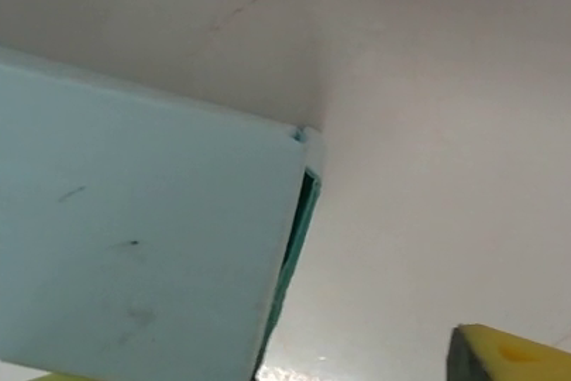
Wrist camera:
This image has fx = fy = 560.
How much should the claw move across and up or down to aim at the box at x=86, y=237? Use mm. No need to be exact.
33 to the left, then 31 up
